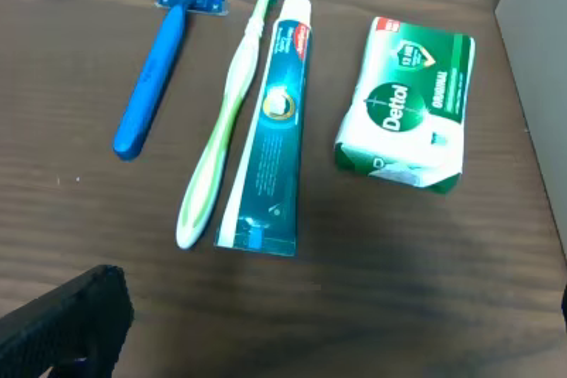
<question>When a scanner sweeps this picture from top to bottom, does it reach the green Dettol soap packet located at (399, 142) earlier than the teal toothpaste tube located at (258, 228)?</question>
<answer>Yes</answer>
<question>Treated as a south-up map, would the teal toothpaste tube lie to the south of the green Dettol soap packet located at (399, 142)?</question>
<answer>No</answer>
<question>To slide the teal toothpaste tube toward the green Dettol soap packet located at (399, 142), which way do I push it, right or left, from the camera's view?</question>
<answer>Right</answer>
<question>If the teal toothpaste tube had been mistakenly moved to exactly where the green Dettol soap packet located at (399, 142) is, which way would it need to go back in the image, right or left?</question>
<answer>Left</answer>
